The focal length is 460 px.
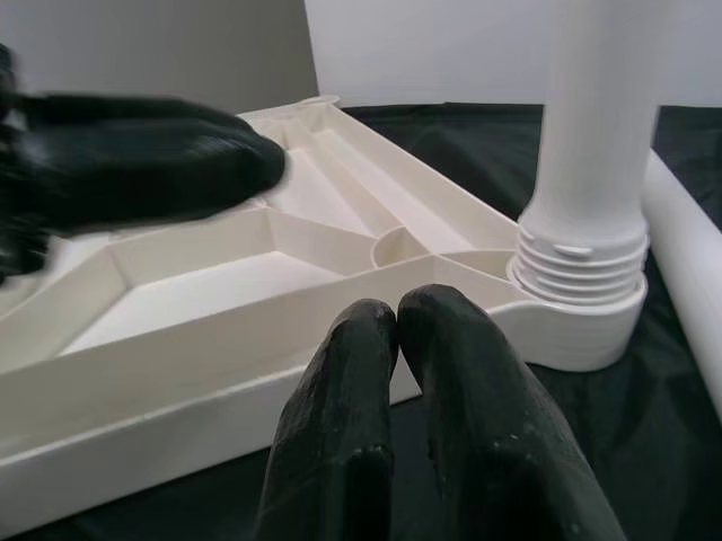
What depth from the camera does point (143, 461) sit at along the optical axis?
15.5 cm

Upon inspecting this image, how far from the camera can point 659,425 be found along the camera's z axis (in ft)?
0.53

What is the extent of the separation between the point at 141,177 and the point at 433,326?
0.06 metres

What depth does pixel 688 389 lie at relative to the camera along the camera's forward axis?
0.18m

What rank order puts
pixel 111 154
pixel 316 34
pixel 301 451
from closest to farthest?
pixel 301 451
pixel 111 154
pixel 316 34

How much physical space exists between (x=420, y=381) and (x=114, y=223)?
66 millimetres

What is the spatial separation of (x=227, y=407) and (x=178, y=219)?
0.276ft

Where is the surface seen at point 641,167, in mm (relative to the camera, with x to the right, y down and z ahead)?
(97, -33, 158)

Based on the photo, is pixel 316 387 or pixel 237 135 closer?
pixel 316 387

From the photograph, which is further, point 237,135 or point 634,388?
point 634,388

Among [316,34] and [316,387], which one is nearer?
[316,387]

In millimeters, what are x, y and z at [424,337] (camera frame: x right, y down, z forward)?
(11, 13, 80)

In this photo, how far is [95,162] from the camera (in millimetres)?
83

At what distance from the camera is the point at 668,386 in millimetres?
178

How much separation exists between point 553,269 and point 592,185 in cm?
3.4

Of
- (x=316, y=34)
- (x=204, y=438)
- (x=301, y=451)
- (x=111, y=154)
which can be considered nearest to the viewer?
(x=301, y=451)

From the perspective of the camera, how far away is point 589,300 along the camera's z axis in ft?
0.56

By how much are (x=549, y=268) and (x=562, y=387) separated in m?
0.05

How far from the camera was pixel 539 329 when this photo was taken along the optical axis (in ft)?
0.59

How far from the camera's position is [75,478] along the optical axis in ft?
0.50

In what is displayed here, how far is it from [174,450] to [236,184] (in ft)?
0.35

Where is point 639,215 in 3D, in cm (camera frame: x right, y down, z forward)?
(10.1, -1.8, 16.6)

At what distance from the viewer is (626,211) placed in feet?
0.53
